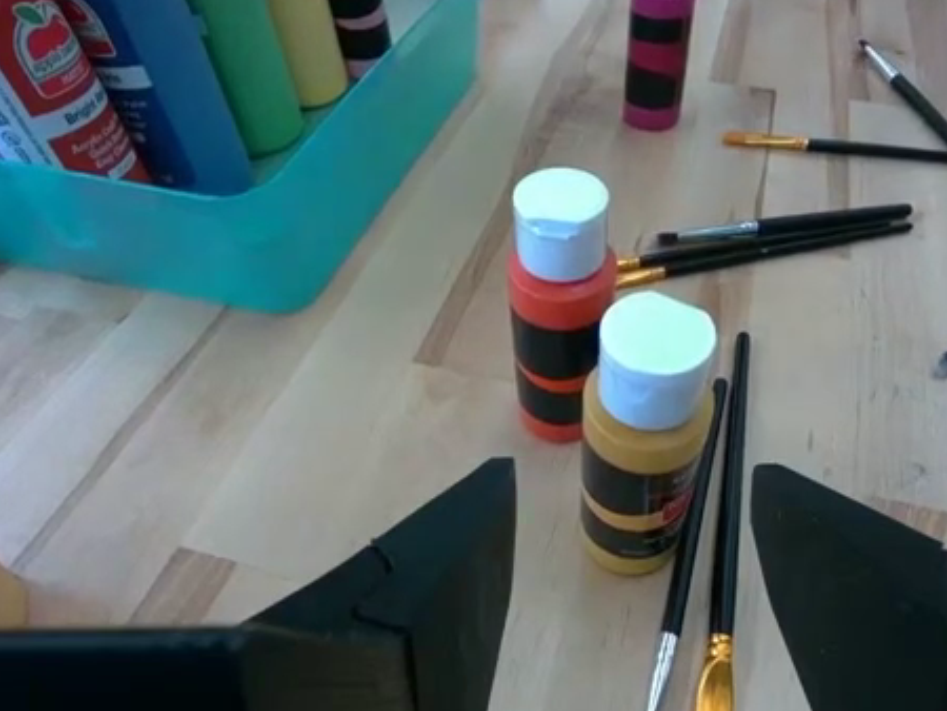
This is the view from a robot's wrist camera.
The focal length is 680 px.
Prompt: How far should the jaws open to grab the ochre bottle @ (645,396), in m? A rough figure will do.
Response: About 0.03 m.

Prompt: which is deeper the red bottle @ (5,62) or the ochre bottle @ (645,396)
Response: The red bottle.

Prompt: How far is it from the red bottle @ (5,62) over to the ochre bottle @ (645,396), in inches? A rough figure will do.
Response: About 10 in.

